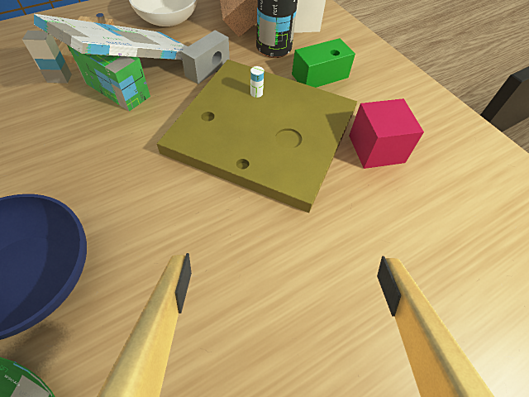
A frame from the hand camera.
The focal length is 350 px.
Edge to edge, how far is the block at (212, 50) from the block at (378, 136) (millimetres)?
approx. 205 millimeters
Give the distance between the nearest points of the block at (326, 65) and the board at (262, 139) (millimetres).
approx. 8 millimeters
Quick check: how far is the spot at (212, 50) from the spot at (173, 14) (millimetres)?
approx. 106 millimeters
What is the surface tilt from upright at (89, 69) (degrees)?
approx. 0°
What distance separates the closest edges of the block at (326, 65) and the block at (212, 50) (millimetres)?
approx. 91 millimeters
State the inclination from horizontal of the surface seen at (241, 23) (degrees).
approx. 90°
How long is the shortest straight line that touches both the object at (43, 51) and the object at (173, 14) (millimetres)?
approx. 130 millimeters
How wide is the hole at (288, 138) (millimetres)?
approx. 31 millimeters
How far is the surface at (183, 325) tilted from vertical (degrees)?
approx. 90°
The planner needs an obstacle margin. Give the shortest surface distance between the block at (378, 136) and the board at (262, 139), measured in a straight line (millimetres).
approx. 6 millimeters
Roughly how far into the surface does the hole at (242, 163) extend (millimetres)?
approx. 7 millimeters
